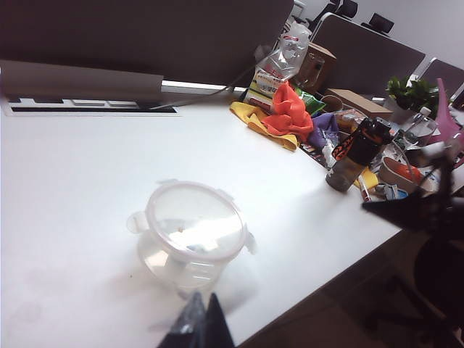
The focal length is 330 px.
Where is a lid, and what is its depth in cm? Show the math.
Pixel: (199, 225)
Endpoints: (147, 205), (244, 240)
Apparent span = √((244 − 147)² + (240 − 205)²) = 103 px
Actual span ≈ 15.2 cm
Depth = focal length × actual span / apparent span = 330 × 15.2 / 103 = 48.7 cm
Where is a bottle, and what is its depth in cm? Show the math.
Pixel: (361, 146)
Endpoints: (328, 182), (384, 120)
Apparent span = √((384 − 328)² + (182 − 120)²) = 84 px
Actual span ≈ 21.8 cm
Depth = focal length × actual span / apparent span = 330 × 21.8 / 84 = 85.6 cm
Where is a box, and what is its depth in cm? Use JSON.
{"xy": [373, 110], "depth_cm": 131.6}
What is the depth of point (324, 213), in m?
0.80
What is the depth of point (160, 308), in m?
0.45
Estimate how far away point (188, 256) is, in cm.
43.1
